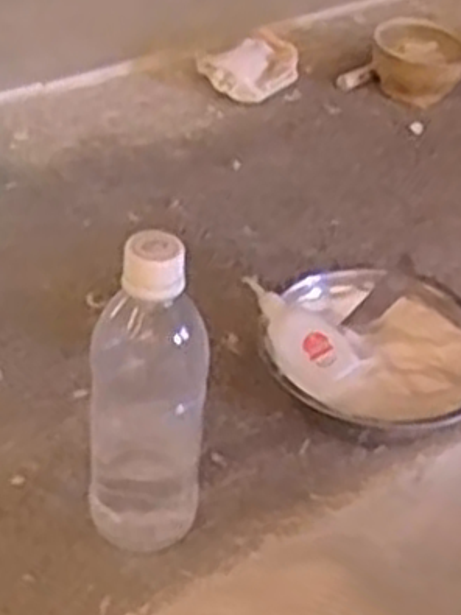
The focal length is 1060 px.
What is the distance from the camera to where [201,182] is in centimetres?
93.3

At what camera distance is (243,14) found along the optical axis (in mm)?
1322

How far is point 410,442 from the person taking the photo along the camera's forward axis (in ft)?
2.329

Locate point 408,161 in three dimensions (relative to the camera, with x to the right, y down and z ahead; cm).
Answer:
(16.5, -13.6, 100.2)

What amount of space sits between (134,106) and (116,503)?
0.508m

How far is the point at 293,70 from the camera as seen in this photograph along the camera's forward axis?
1.062 m

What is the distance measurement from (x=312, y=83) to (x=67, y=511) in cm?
58.4

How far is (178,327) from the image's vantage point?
0.555 metres

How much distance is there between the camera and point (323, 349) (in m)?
0.717

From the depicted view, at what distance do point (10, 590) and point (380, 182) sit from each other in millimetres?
527

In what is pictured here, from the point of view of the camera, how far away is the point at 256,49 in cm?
106.4

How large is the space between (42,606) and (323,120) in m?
0.606

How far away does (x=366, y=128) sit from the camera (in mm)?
1037

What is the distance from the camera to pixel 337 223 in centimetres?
90.3

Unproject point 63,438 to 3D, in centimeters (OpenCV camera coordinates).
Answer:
(-11.1, 8.6, 69.0)

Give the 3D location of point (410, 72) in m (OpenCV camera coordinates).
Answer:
(0.175, -0.230, 1.054)

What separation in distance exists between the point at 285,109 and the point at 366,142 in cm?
8.7

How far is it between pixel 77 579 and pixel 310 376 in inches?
8.01
